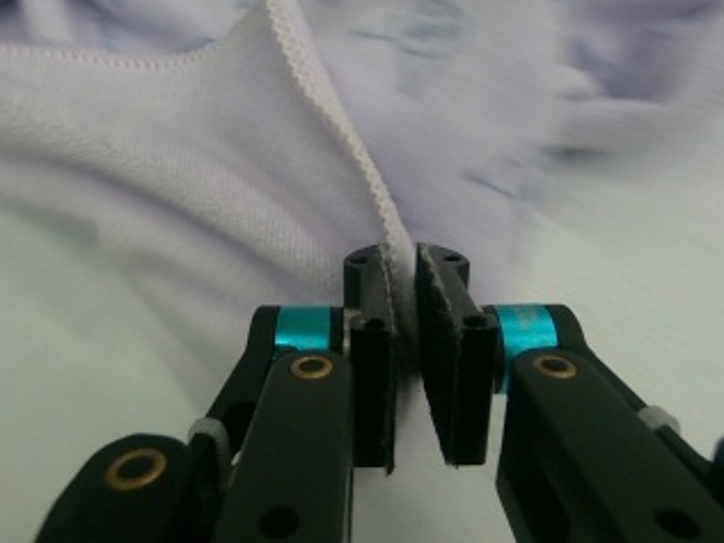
1. Depth comparison between the spot at column 679, row 168 and the spot at column 122, row 248: which is farther?
the spot at column 679, row 168
2. How far back from the lens is the stitched hem at column 351, row 145 (millimeters)?
approx. 115 millimetres
3. how far is the spot at column 136, row 337 from the stitched hem at column 351, row 145 in real life
[millimeters]
approx. 72 millimetres
4. Would the spot at column 74, row 392 be more than 63 millimetres from the camera in this shot? (Y/N)
Y
5. What's the camera depth reading for the spot at column 136, row 337 (millimeters)?
approx. 123 millimetres
6. Compute the depth of the spot at column 695, row 308 in camera coordinates. [millimeters]
approx. 143 millimetres
7. Let me know whether the spot at column 209, row 434 is farther from the camera than 26 millimetres. (Y/N)
Y
8. In the actual world, the spot at column 209, row 434 is how far from the spot at column 679, row 168 (millimeters)?
approx. 176 millimetres
